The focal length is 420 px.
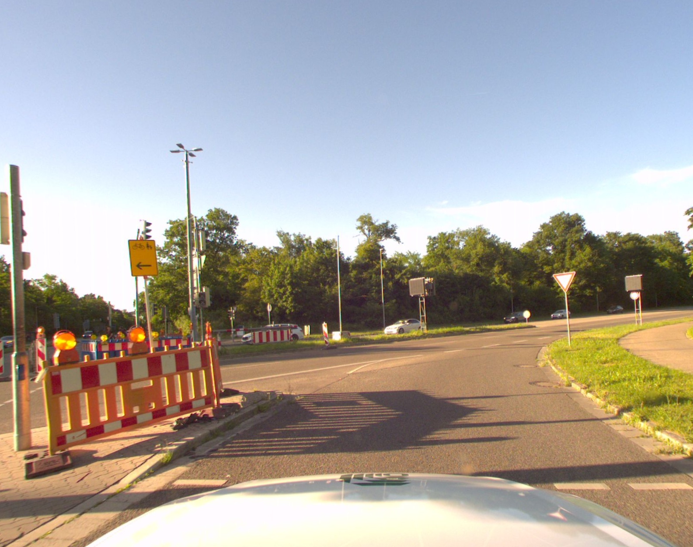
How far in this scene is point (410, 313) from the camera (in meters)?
58.2

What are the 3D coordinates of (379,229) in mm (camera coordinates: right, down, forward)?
(6007, -7664, 76831)

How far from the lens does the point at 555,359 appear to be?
468 inches

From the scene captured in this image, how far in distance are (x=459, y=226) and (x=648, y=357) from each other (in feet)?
224

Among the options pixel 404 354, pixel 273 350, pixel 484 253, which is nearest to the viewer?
pixel 404 354

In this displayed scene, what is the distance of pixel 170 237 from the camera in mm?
64997

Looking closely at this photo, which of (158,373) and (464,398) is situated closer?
(158,373)

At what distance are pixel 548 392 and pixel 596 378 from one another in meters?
1.20

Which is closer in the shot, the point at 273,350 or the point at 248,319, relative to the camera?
the point at 273,350

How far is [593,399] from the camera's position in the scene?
6.83 metres

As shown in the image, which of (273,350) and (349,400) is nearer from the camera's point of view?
(349,400)

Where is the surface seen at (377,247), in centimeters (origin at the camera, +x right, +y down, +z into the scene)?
(490, -382, 6498)

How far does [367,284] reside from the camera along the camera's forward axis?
57.7m

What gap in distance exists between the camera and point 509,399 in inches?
280

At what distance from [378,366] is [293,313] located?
38.0 meters

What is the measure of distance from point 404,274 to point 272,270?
20990 millimetres

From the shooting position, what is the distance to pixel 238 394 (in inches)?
317

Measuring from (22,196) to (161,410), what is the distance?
3.18 m

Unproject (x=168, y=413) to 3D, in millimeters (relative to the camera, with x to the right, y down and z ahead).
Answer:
(-2396, 1879, 5739)

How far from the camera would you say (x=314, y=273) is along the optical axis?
2423 inches

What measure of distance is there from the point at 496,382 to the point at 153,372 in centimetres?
673

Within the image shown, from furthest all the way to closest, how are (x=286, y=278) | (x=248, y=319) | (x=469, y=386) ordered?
(x=248, y=319) > (x=286, y=278) > (x=469, y=386)

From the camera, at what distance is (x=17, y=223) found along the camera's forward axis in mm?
5583
